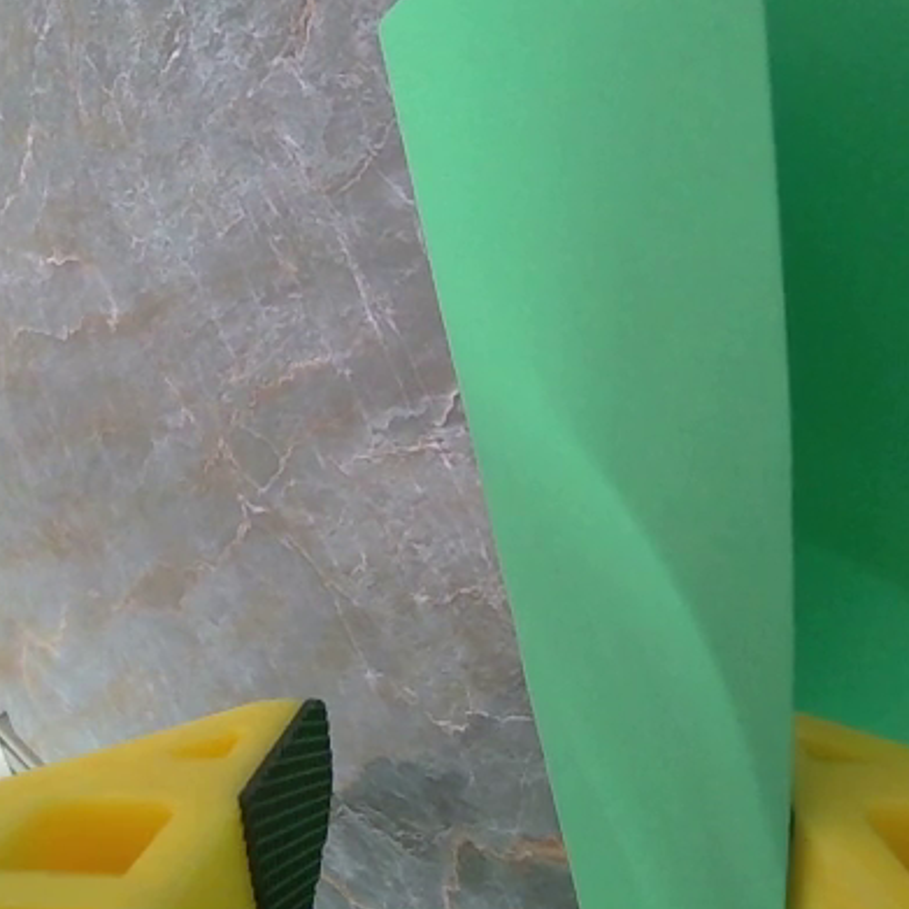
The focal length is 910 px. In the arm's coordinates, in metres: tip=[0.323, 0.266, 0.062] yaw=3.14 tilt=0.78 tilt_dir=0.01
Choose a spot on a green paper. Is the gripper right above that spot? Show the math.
Green paper: pixel (577, 66)
Going straight down, the gripper lands at: (749, 559)
Gap right in the image ≈ -0.021 m
Gap up in the image ≈ 0.062 m
Image right, in the arm's axes = (cos(yaw), sin(yaw)) = (cos(3.14), sin(3.14)) = (-1.000, 0.002)
Image up, in the arm's axes = (-sin(yaw), cos(yaw)) = (-0.002, -1.000)
Move = gap right × image right + gap up × image up = -0.021 × (-1.000, 0.002) + 0.062 × (-0.002, -1.000) = (0.021, -0.062) m
Target = tip + move = (0.323, 0.266) + (0.021, -0.062) = (0.344, 0.204) m
Distance to move = √(0.021² + (-0.062)²) = 0.065 m
Lined up (within 0.02 m)? 0.065 ≥ 0.02, so no
